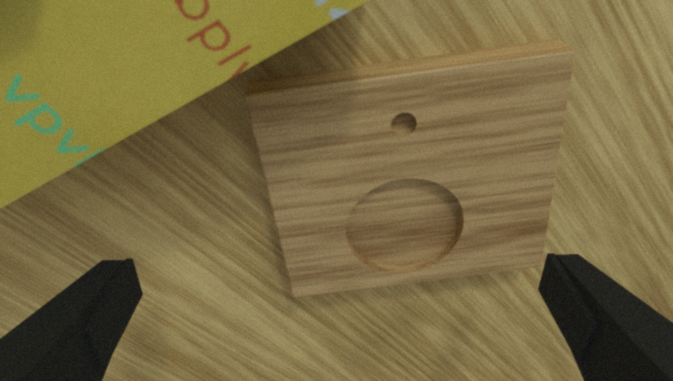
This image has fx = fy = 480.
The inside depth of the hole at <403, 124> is 4 mm.
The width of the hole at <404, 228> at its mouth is 37 mm.
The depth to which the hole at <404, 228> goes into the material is 4 mm.
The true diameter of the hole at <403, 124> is 7 mm.
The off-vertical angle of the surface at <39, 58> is 90°.
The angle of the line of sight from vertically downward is 33°.
